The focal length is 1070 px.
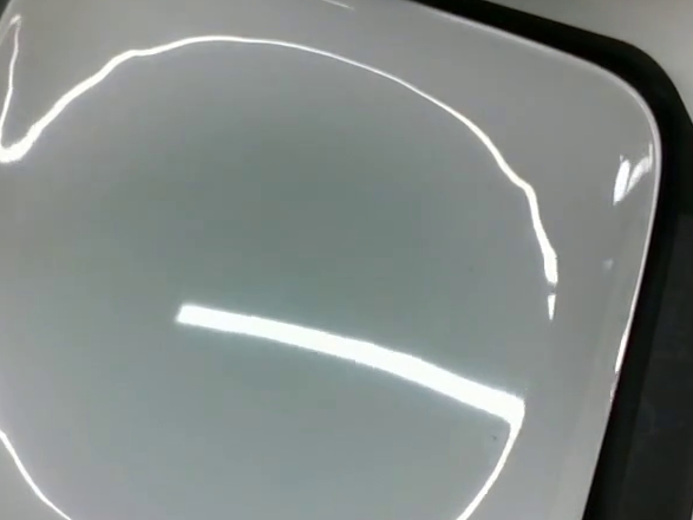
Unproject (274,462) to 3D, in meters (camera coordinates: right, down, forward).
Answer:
(-0.024, 0.068, 0.354)

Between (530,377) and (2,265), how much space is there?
0.18 m

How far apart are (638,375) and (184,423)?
0.500 feet

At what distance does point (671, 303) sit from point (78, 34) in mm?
223

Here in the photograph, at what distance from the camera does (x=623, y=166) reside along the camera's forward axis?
1.271ft

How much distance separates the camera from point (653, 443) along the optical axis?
0.35 metres

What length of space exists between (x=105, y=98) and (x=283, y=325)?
0.10 meters

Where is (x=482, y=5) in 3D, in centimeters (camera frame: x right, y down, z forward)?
(5.0, -9.4, 41.3)

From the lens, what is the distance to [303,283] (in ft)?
1.22

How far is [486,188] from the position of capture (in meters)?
0.39

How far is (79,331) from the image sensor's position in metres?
0.36

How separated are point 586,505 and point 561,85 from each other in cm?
14.7

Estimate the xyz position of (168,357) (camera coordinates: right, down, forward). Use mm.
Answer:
(-60, 33, 358)

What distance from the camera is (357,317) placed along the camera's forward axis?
1.217 ft

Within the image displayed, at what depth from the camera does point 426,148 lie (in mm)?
388

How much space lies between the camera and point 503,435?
36.4 cm

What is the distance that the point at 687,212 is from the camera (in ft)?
1.25

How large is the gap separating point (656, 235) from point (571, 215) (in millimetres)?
30
